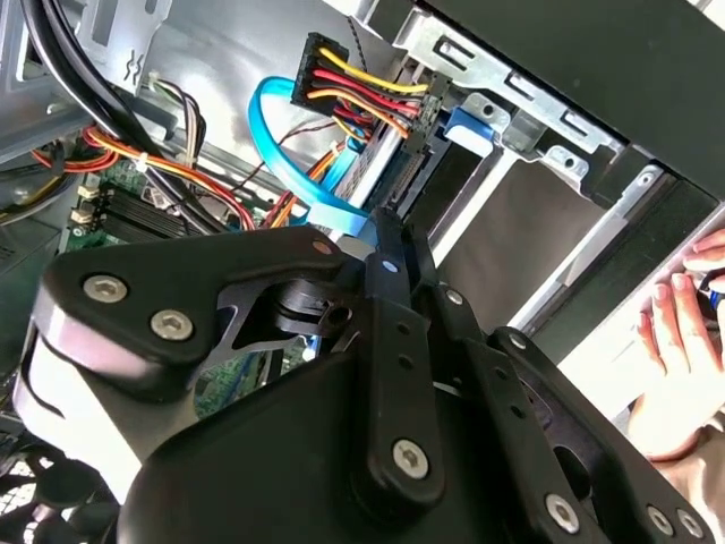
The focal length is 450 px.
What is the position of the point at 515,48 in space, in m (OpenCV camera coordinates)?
(0.043, -0.062, 0.124)

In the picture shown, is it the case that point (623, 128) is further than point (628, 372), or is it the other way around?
point (628, 372)

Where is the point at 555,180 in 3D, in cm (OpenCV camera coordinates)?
(9.9, -4.5, 22.7)

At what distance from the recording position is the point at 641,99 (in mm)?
131

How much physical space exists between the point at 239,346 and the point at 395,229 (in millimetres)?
68

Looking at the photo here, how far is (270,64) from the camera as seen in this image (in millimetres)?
281

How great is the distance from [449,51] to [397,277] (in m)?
0.067

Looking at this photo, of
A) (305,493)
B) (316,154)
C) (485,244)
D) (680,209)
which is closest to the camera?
(305,493)

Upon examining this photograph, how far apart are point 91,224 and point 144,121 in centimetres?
8.0

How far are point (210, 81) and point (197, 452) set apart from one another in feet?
0.925

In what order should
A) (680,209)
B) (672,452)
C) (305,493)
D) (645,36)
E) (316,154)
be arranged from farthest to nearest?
(672,452) → (316,154) → (680,209) → (645,36) → (305,493)

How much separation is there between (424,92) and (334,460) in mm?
106

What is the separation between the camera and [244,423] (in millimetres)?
66

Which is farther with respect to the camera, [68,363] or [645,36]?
[645,36]

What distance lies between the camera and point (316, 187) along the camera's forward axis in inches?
5.96

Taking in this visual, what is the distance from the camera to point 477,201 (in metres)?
0.168

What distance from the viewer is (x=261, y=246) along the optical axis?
0.101 meters

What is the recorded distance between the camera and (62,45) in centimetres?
16.8

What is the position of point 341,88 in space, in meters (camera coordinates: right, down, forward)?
(-0.006, -0.058, 0.142)

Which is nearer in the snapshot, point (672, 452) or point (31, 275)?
point (31, 275)

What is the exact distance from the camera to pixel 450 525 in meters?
0.065

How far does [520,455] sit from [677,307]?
363 mm

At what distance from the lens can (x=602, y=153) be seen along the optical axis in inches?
5.90
